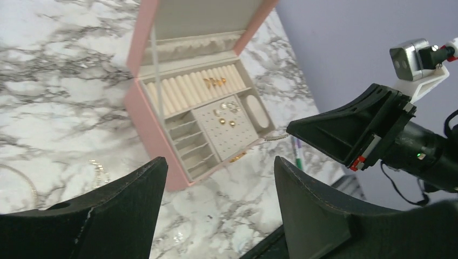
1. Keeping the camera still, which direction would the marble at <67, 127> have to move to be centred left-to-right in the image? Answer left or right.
Right.
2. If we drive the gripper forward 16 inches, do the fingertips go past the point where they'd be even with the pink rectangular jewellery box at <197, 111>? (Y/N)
Y.
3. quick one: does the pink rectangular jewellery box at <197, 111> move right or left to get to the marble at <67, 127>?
Left.
